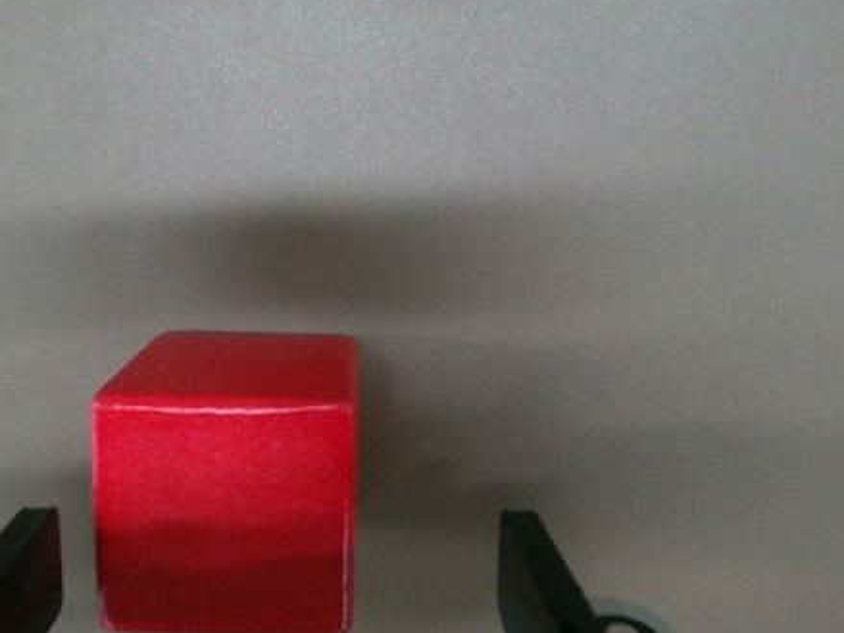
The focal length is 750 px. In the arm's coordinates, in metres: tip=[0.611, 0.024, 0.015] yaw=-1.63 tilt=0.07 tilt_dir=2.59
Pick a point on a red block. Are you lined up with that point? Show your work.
Red block: at (223, 478)
Going straight down, the gripper lands at: (282, 527)
Gap right in the image ~ -0.007 m
Gap up in the image ~ 0.026 m
Image right, in the arm's axes = (cos(yaw), sin(yaw)) = (cos(-1.63), sin(-1.63)) = (-0.059, -0.998)
Image up, in the arm's axes = (-sin(yaw), cos(yaw)) = (0.998, -0.059)
Move = gap right * image right + gap up * image up = -0.007 * (-0.059, -0.998) + 0.026 * (0.998, -0.059) = (0.026, 0.005) m
New position = tip + move = (0.611, 0.024) + (0.026, 0.005) = (0.637, 0.029) m
Distance to move = sqrt(0.026**2 + 0.005**2) = 0.026 m
Lined up (within 0.02 m)? 0.026 >= 0.02, so no
